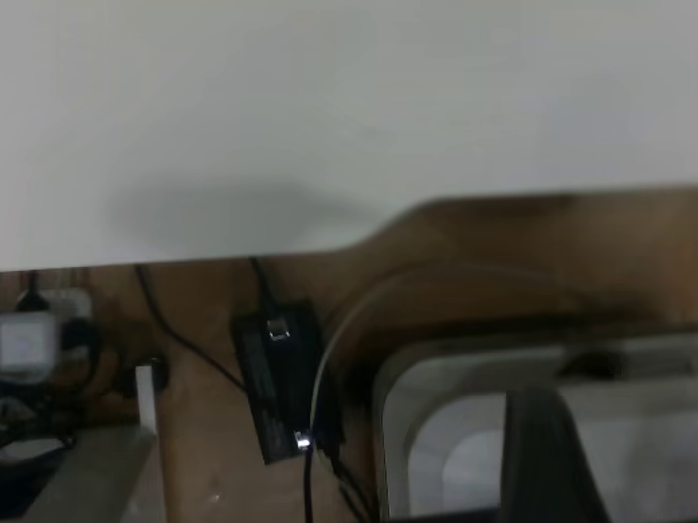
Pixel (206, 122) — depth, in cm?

41.8 centimetres

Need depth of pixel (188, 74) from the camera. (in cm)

41.5 centimetres

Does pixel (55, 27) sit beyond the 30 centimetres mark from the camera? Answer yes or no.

yes

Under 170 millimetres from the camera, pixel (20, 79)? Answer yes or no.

no

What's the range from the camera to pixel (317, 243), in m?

0.430 metres

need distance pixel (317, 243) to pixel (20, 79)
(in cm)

16.3 centimetres

